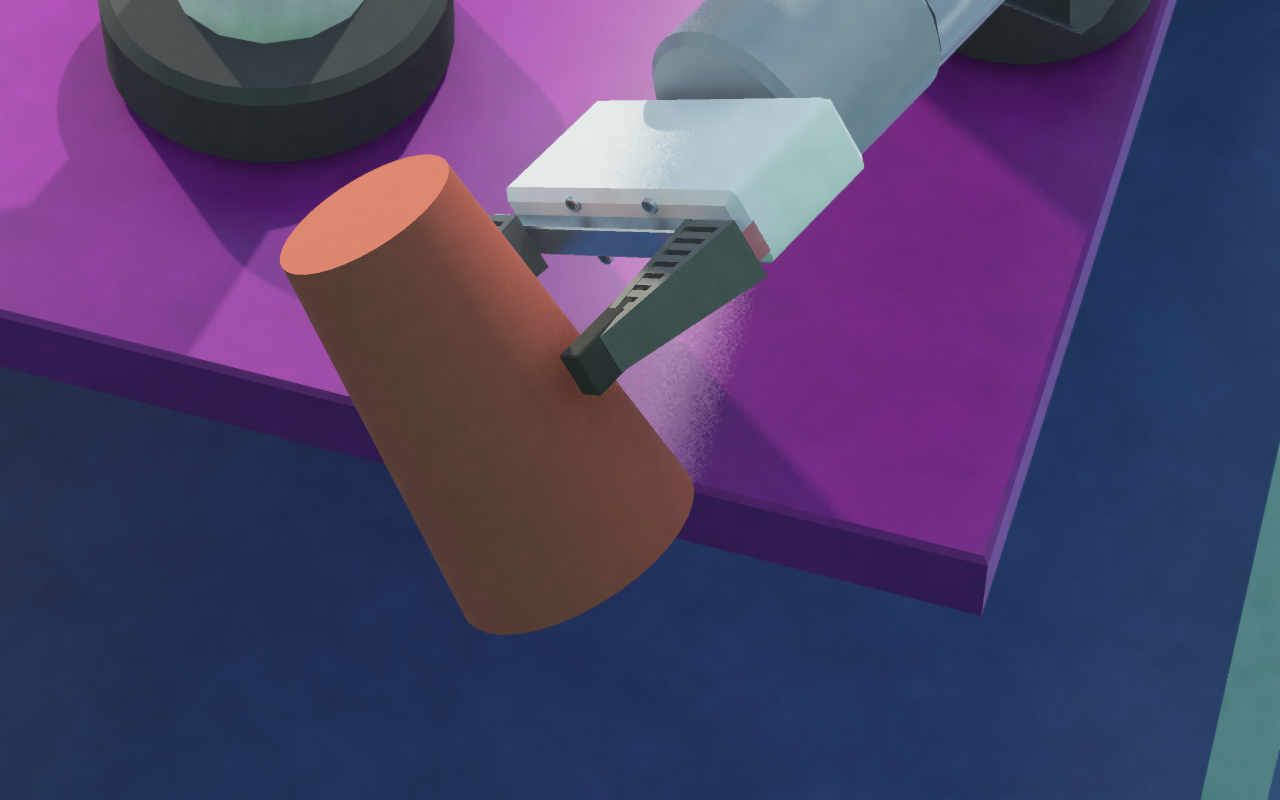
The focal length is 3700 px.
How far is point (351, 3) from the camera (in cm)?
122.3
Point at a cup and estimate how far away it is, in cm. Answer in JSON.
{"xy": [482, 401], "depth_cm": 95.6}
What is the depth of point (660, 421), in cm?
116.3
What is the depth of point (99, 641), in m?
1.98
